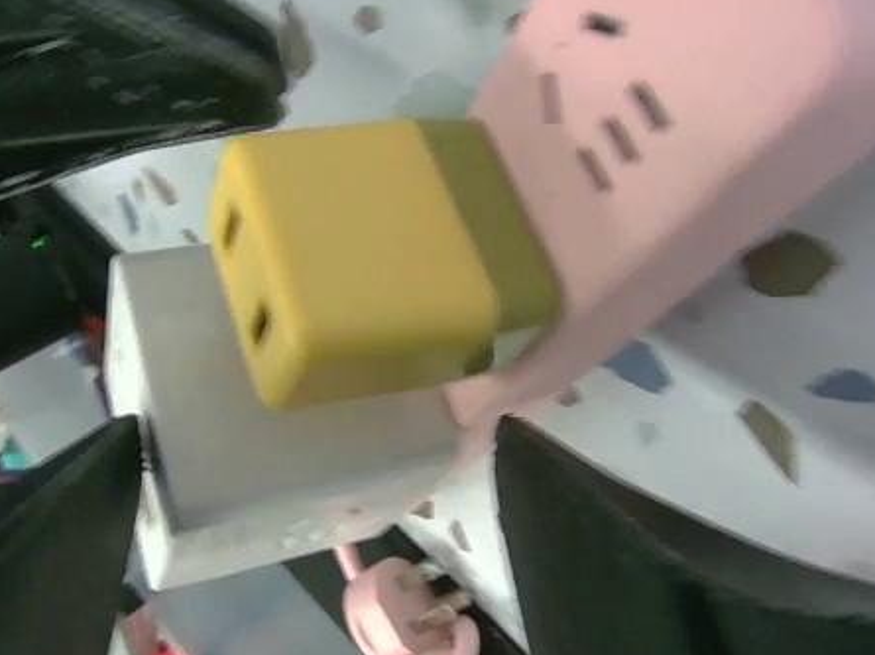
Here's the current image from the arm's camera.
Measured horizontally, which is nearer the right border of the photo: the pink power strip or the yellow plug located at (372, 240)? the pink power strip
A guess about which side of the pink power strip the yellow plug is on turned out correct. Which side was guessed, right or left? left
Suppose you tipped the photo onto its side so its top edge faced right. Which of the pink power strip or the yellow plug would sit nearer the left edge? the yellow plug
